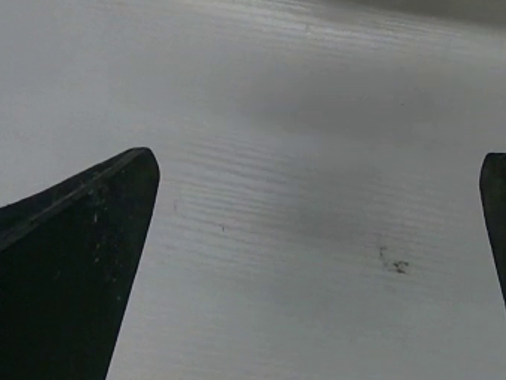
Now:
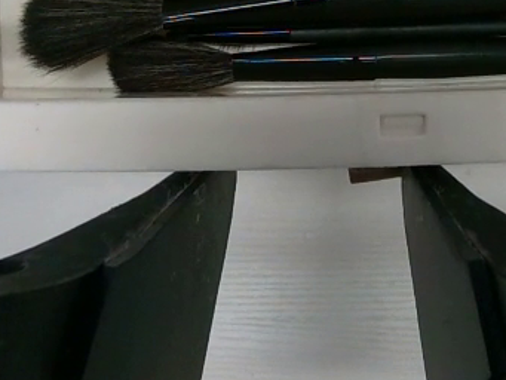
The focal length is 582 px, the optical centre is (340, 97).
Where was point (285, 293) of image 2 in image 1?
[276, 80]
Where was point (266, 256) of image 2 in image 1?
[263, 42]
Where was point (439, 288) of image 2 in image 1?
on the gripper
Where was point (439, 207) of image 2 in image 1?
on the gripper
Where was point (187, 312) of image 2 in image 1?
on the gripper
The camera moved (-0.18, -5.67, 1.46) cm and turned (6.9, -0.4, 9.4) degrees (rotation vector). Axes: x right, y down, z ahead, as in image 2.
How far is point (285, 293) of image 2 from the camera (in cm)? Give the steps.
Same point in image 1: (276, 80)
Lens distortion: small
Without the rotation = (276, 80) rotated by (-6.9, 0.4, -9.4) degrees = (284, 160)
Disparity in y = 160 − 293 = -133 px
Pixels from centre = 160 − 97 = 63 px
Depth = (focal length × move down − pixels from centre × move ahead) / disparity = (582 × (-5.67) − 63 × 1.46) / (-133) = (-3299.94 − 91.98) / (-133) = -3391.92 / (-133) = 25.5 cm
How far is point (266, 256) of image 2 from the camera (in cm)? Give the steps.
Same point in image 1: (263, 42)
Lens distortion: small
Without the rotation = (263, 42) rotated by (-6.9, 0.4, -9.4) degrees = (265, 125)
Disparity in y = 125 − 256 = -131 px
Pixels from centre = 125 − 97 = 28 px
Depth = (focal length × move down − pixels from centre × move ahead) / disparity = (582 × (-5.67) − 28 × 1.46) / (-131) = (-3299.94 − 40.88) / (-131) = -3340.82 / (-131) = 25.5 cm
